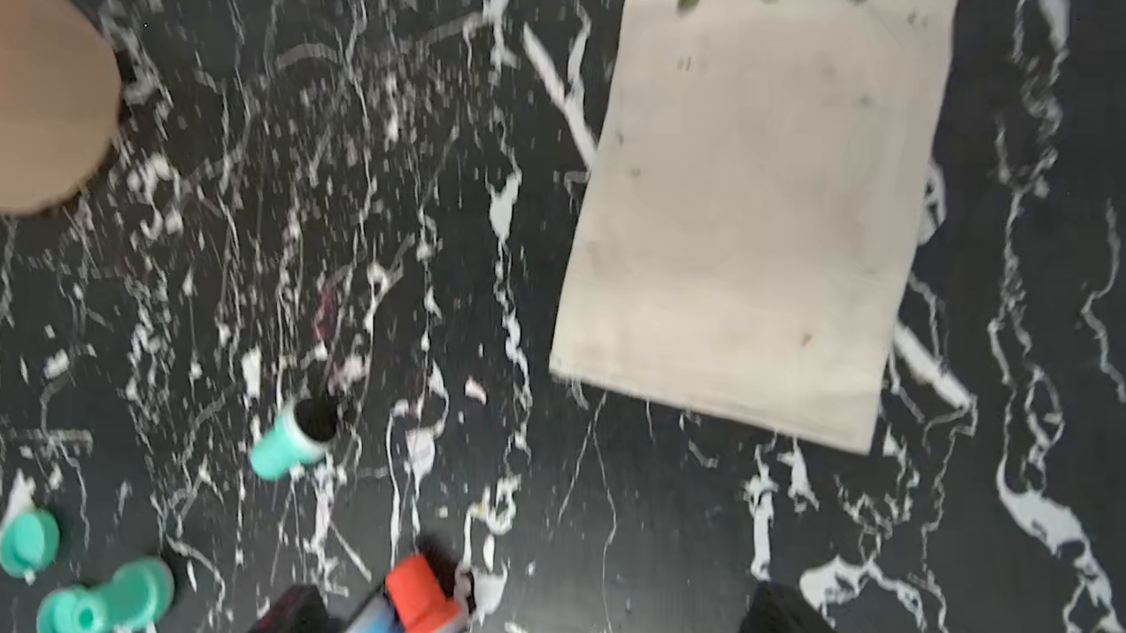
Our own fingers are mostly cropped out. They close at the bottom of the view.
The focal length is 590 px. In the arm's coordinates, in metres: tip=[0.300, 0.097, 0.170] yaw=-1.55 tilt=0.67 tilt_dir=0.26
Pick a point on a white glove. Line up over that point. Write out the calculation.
White glove: pixel (753, 196)
Where the gripper would land: (613, 482)
Offset right in the picture ≈ 0.058 m
Offset up in the picture ≈ 0.108 m
Picture right, in the arm's axes = (cos(yaw), sin(yaw)) = (cos(-1.55), sin(-1.55)) = (0.021, -1.000)
Picture up, in the arm's axes = (-sin(yaw), cos(yaw)) = (1.000, 0.021)
Move = offset right × picture right + offset up × picture up = 0.058 × (0.021, -1.000) + 0.108 × (1.000, 0.021) = (0.109, -0.056) m
New position = tip + move = (0.300, 0.097) + (0.109, -0.056) = (0.409, 0.041) m
Length of the move = √(0.109² + (-0.056)²) = 0.123 m
Lined up before the move (within 0.02 m)? 0.123 ≥ 0.02, so no
